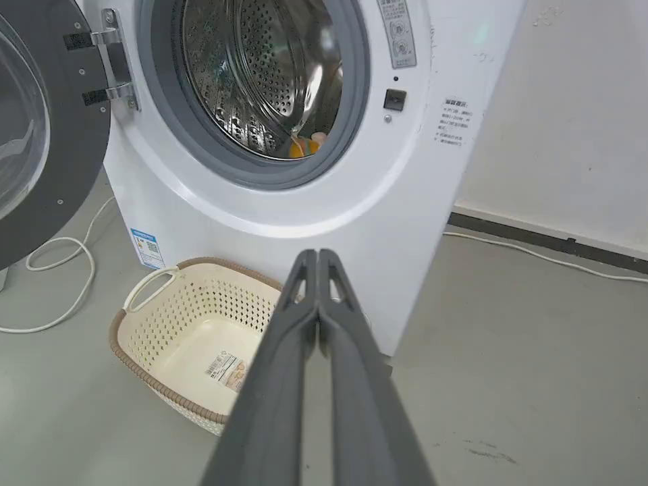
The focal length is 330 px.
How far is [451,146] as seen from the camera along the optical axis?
1.216 feet

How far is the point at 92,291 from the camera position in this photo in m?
0.739

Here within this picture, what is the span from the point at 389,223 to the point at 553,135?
0.624 meters

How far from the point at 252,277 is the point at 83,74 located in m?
0.402

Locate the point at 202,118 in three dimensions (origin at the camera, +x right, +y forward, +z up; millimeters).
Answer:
(-209, 557, 215)

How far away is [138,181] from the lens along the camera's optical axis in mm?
597

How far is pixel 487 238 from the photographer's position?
98.6 centimetres

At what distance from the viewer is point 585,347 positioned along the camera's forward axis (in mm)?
719

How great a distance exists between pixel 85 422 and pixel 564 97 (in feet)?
3.817

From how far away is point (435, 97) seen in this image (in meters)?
0.347

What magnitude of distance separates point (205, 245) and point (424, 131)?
453 mm

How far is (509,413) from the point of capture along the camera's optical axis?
0.601 meters

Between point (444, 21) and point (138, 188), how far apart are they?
56.4 centimetres

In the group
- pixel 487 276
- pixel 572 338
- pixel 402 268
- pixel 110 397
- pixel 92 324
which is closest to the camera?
pixel 402 268

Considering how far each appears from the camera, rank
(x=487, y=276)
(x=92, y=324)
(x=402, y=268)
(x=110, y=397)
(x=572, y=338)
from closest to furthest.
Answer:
1. (x=402, y=268)
2. (x=110, y=397)
3. (x=92, y=324)
4. (x=572, y=338)
5. (x=487, y=276)

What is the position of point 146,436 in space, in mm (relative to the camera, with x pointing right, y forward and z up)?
(-289, 519, -316)

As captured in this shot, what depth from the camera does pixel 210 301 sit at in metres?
0.676

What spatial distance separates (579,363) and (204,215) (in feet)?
2.656

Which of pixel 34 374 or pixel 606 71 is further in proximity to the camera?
pixel 606 71

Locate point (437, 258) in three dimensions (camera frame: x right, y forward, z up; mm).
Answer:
(308, 919, -41)

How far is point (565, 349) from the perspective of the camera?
0.713m

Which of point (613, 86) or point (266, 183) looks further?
point (613, 86)

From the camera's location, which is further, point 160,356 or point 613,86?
point 613,86
